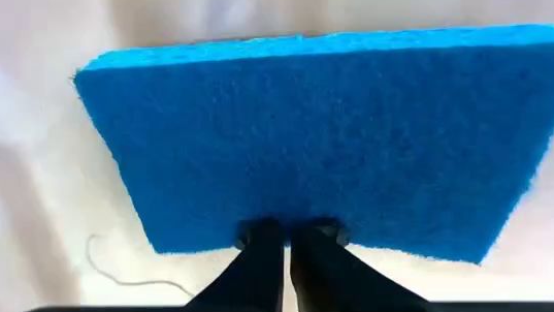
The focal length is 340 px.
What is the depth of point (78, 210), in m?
0.126
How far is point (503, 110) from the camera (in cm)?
8.5
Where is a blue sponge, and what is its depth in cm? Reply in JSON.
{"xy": [380, 130], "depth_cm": 9.0}
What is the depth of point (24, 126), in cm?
11.4
